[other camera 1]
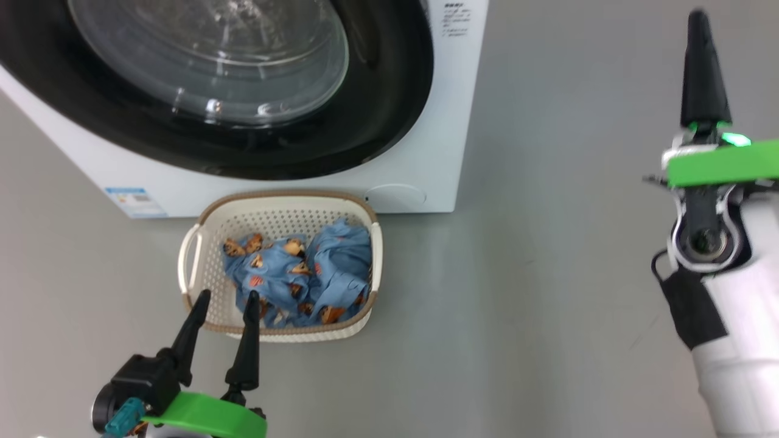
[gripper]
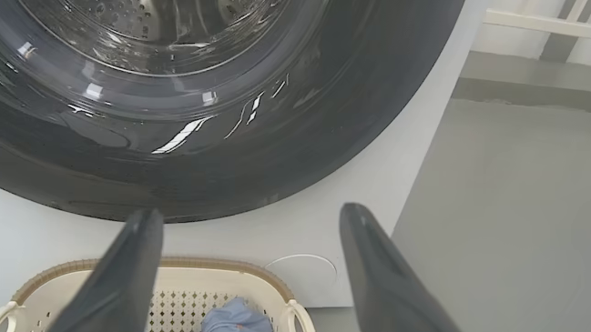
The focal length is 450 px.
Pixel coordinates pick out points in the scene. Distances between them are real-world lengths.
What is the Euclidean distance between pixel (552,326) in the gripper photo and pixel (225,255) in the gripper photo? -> 0.516 metres
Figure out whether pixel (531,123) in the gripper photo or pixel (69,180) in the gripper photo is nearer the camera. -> pixel (69,180) in the gripper photo
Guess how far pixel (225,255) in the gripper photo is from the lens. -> 0.527 metres
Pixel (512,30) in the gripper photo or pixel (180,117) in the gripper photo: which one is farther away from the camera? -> pixel (512,30) in the gripper photo
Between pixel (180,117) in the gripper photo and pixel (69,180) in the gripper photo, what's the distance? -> 0.111 metres
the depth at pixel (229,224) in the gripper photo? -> 0.496 metres
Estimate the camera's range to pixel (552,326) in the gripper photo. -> 0.706 metres
